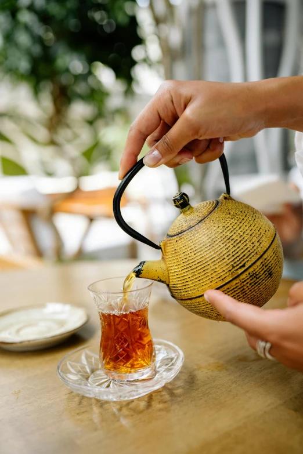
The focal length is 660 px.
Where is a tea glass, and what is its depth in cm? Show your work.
Location: (124, 329)
Endpoints: (117, 278), (131, 380)
Size in the image = sqrt((131 - 117)^2 + (380 - 278)^2) = 103 px
Real size: about 9.8 cm
Distance = focal length * real size / size in the image = 660 * 9.8 / 103 = 62.8 cm
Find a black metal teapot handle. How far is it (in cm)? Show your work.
Location: (126, 184)
Endpoints: (114, 215), (226, 165)
Size in the image = sqrt((226 - 114)^2 + (215 - 165)^2) = 123 px
Real size: about 11.7 cm
Distance = focal length * real size / size in the image = 660 * 11.7 / 123 = 62.8 cm
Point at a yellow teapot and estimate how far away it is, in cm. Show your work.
Location: (212, 251)
Endpoints: (114, 215), (280, 275)
Size in the image = sqrt((280 - 114)^2 + (275 - 215)^2) = 177 px
Real size: about 16.0 cm
Distance = focal length * real size / size in the image = 660 * 16.0 / 177 = 59.7 cm
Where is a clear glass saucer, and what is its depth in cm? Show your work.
Location: (109, 389)
Endpoints: (60, 378), (180, 368)
Size in the image = sqrt((180 - 60)^2 + (378 - 368)^2) = 120 px
Real size: about 11.4 cm
Distance = focal length * real size / size in the image = 660 * 11.4 / 120 = 62.7 cm
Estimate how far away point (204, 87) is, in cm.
62.3
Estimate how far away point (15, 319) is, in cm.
79.3
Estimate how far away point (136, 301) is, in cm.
63.3
